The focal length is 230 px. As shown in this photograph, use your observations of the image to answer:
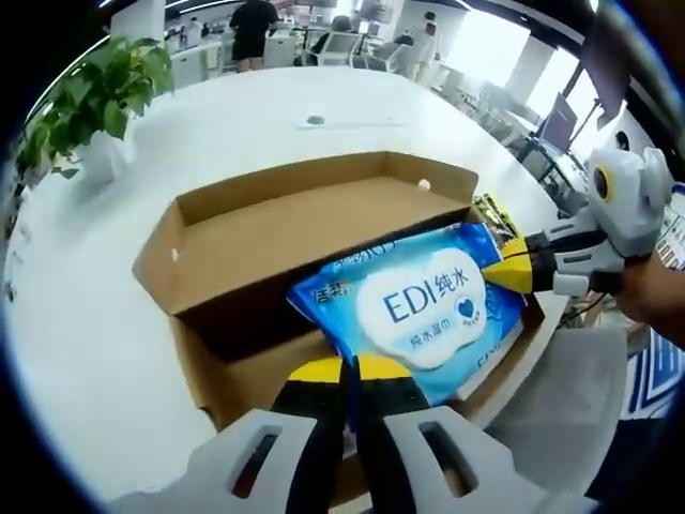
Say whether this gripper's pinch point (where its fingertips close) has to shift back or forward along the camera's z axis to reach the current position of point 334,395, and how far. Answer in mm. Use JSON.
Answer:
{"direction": "back", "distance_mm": 51}

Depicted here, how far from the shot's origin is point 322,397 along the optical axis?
0.072 meters

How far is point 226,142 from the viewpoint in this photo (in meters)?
0.337

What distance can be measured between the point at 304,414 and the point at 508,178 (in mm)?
681

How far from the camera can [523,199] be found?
45.3 centimetres

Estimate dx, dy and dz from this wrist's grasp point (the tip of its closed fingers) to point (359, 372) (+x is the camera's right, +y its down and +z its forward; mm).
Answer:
(6, 2, -33)

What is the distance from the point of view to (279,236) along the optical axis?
181mm

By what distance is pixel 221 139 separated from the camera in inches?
13.41

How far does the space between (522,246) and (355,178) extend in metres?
0.233

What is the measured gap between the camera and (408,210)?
0.694 ft

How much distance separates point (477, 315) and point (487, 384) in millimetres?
67

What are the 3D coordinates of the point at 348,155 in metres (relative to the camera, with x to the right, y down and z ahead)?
(-0.004, -0.134, 0.286)

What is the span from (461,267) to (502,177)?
502 millimetres

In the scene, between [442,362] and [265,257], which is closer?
[442,362]

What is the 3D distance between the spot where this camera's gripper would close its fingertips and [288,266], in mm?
62

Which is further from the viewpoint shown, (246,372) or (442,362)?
(246,372)

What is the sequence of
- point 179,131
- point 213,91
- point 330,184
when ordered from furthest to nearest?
point 213,91 → point 179,131 → point 330,184

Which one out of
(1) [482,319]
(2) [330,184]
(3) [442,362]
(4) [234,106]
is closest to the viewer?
(3) [442,362]

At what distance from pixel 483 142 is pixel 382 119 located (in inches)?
14.61

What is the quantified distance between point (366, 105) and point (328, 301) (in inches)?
23.27

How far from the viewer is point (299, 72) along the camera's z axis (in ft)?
2.103

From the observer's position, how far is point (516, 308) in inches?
5.89

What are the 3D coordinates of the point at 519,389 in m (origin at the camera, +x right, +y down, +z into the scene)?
(0.239, 0.191, 0.210)

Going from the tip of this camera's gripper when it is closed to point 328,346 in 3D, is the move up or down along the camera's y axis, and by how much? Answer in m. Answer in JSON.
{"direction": "down", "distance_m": 0.037}

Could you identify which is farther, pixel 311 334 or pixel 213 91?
pixel 213 91

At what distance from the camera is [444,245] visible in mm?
167

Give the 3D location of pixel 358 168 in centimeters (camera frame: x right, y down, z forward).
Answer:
(1.0, -12.1, 30.2)
